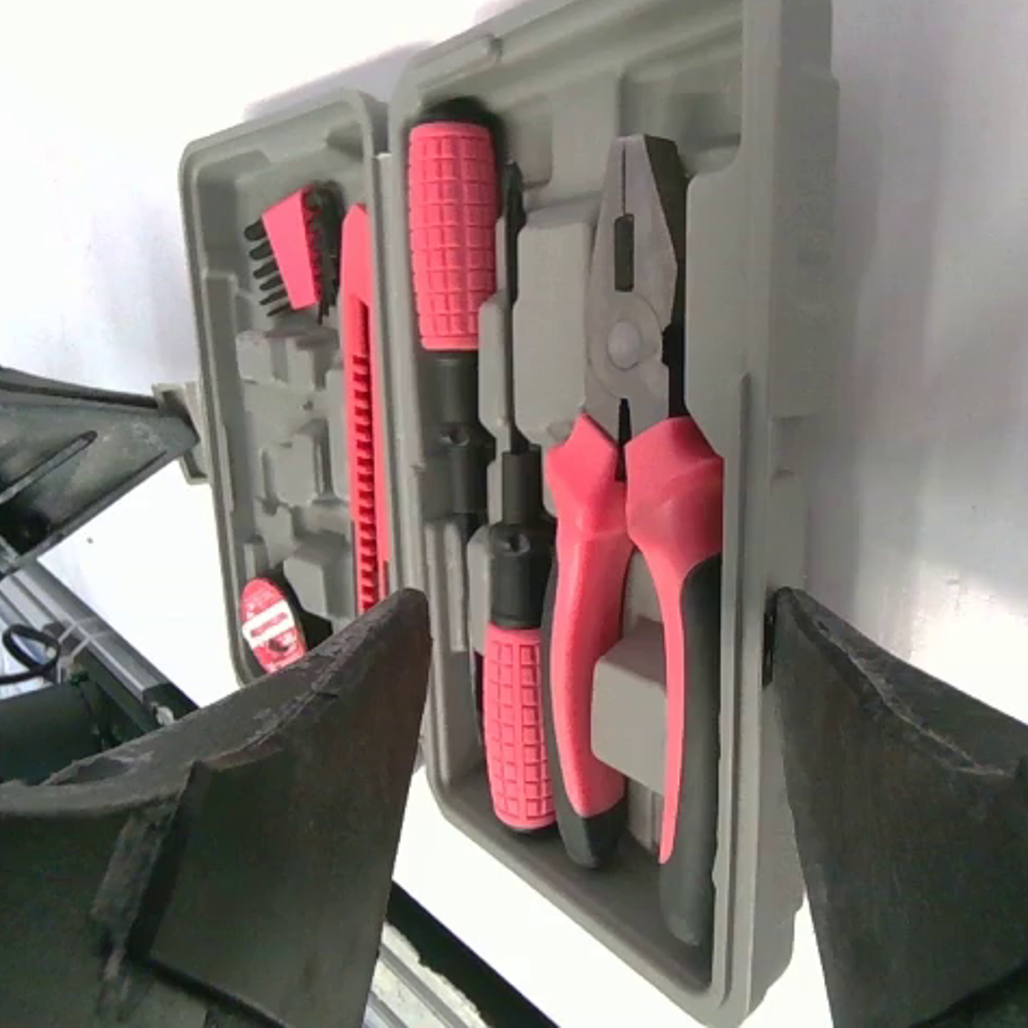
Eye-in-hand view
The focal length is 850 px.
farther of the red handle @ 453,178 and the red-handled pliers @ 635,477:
the red handle
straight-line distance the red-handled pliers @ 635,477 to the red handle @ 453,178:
8.9 centimetres
